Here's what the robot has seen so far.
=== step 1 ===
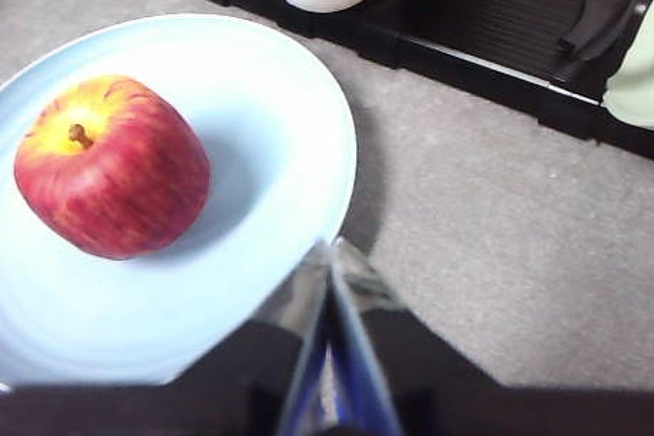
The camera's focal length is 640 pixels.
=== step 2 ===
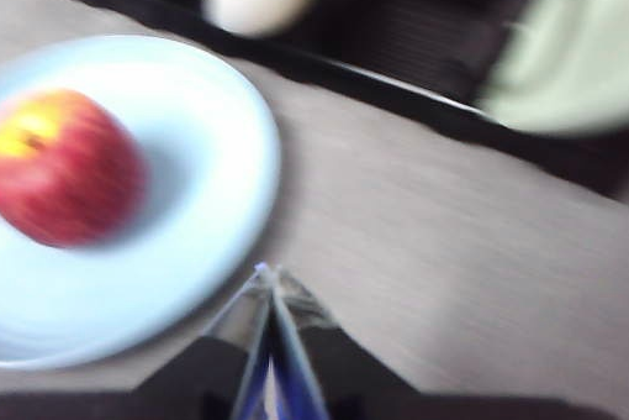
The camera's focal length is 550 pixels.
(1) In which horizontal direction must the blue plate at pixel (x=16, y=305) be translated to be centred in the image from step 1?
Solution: right
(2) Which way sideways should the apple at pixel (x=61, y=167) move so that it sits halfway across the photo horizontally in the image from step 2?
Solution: right
